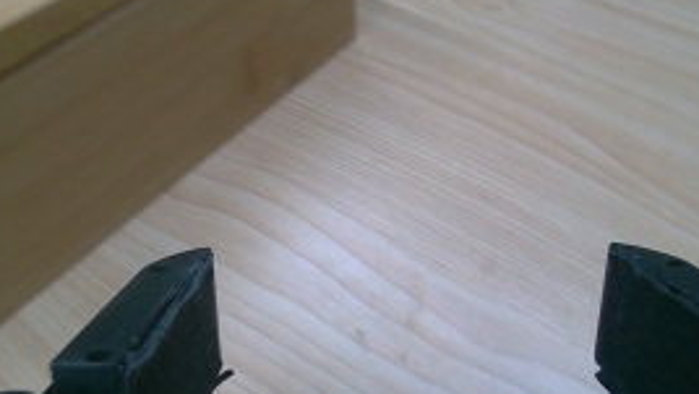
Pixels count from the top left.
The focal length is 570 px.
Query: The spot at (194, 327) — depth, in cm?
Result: 8.5cm.
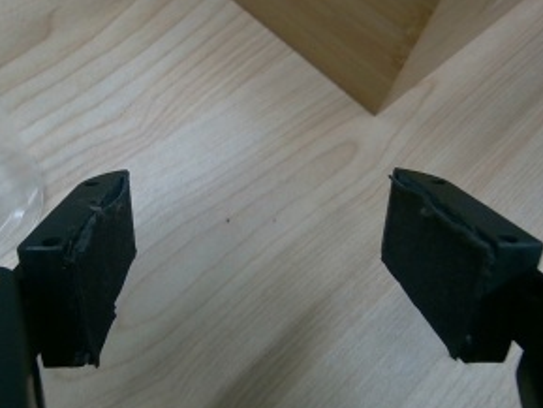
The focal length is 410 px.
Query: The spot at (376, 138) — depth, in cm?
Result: 16.0cm.
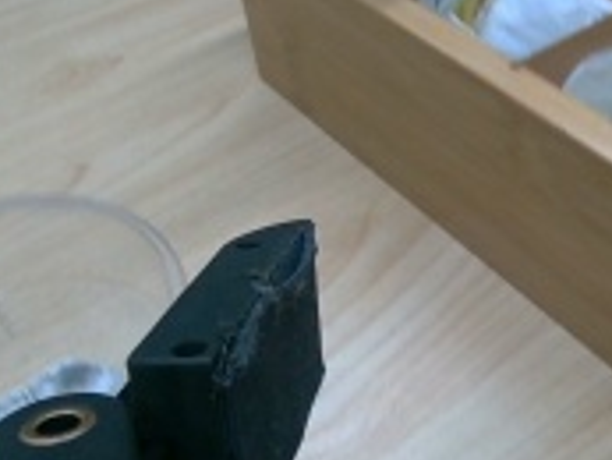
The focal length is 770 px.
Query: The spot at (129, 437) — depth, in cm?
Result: 7.3cm.
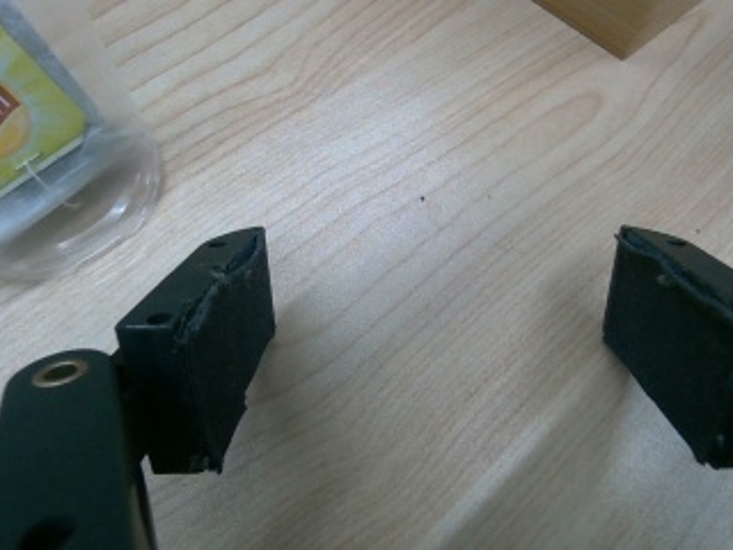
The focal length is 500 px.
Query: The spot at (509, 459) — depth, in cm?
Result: 9.1cm.
